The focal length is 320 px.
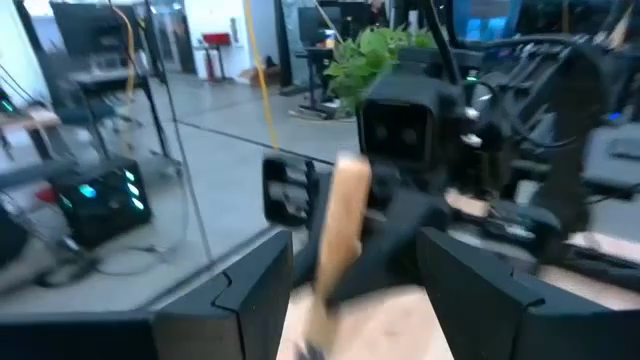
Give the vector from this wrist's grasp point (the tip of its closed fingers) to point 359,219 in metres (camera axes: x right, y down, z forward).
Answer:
(0.007, -0.002, 0.044)

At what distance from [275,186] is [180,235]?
2.297m

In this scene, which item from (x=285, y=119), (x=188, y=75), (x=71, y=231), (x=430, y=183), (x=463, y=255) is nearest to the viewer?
(x=463, y=255)

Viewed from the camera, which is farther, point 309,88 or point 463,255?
point 309,88

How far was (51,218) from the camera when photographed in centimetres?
214.0

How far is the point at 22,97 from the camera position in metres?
2.124

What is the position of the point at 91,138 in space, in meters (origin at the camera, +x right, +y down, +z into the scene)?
(-2.190, -0.426, 3.039)

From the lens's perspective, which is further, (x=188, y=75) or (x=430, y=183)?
(x=188, y=75)

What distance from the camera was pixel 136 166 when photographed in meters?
2.313

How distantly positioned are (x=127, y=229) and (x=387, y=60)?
244.3 cm

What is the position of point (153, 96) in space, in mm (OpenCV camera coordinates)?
(-1542, -793, 2934)

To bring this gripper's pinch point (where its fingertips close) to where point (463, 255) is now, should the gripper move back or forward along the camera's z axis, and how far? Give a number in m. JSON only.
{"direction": "back", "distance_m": 0.028}

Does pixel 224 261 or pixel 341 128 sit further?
pixel 341 128

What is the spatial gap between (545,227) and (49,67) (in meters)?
3.782

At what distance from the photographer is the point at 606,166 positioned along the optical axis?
2.851ft

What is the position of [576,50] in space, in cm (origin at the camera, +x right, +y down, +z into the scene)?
(27.2, -14.3, 34.4)

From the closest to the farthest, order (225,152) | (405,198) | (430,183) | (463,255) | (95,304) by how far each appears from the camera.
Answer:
1. (463,255)
2. (405,198)
3. (430,183)
4. (95,304)
5. (225,152)

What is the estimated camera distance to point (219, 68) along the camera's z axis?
6.317 metres

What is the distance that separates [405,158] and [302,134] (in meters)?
4.136

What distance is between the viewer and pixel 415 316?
52.5 centimetres

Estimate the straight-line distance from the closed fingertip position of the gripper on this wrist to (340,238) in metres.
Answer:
0.042

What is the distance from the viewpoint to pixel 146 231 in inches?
92.23

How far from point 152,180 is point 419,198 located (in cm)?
340.2

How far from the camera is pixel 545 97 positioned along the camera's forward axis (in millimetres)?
338

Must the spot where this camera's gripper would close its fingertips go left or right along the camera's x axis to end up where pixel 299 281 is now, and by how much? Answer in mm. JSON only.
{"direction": "left", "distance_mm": 21}

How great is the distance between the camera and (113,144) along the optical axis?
336.5cm

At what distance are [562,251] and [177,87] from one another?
260.37 inches
